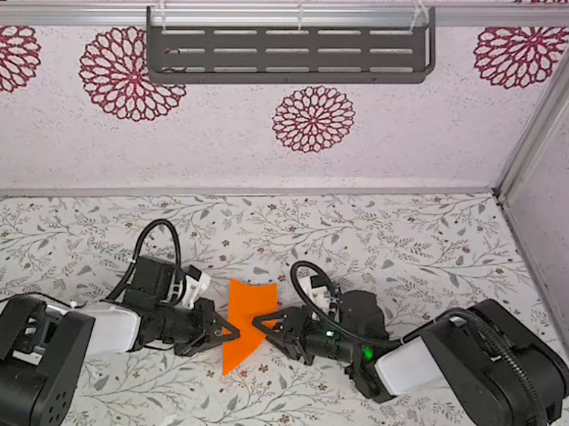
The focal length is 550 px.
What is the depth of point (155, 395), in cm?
93.8
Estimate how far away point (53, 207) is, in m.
1.22
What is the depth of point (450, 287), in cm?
107.9
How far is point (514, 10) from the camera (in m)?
0.96
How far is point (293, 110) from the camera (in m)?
1.14
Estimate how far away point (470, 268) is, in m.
1.11
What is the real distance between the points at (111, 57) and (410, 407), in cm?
81.6
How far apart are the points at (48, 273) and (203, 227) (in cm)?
33.0
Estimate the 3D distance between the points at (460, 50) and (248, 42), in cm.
40.5
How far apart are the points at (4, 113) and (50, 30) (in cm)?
22.2
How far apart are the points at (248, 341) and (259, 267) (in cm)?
20.7
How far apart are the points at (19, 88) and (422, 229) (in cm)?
87.3
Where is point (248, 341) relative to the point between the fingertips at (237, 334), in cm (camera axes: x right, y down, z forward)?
1.8, 1.0, -1.1
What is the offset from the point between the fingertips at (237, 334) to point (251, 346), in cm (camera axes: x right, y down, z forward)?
2.3, 1.7, -1.1
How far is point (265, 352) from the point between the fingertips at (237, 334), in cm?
6.1
